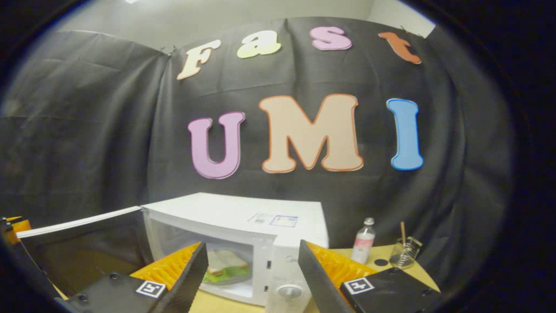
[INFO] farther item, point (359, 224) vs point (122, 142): point (122, 142)
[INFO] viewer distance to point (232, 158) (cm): 66.9
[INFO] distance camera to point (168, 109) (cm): 79.9
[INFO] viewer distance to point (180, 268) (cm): 8.1
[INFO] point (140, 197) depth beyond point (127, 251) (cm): 50.6
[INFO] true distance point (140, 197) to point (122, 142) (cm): 37.2
